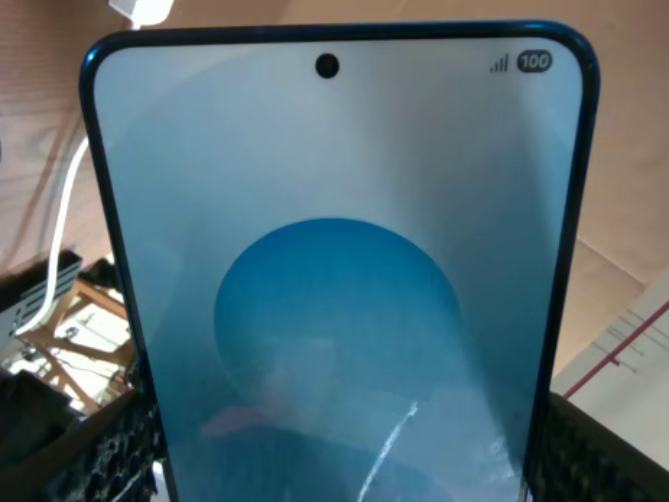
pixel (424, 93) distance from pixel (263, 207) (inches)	1.2
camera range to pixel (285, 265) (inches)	3.2
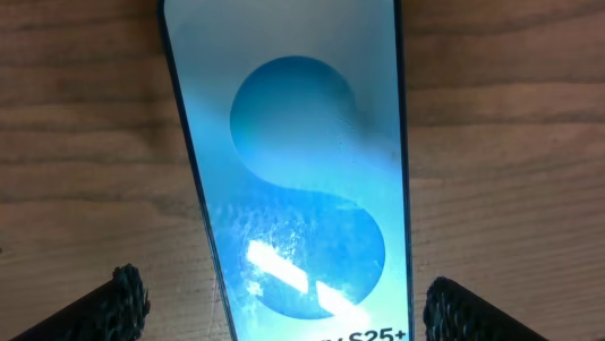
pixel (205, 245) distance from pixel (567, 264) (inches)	6.0
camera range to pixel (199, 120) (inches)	4.7
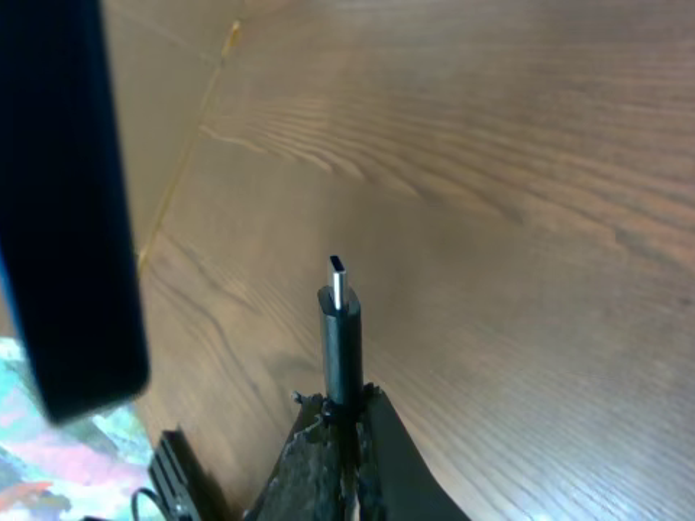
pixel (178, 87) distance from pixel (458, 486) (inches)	30.5
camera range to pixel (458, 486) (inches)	12.5
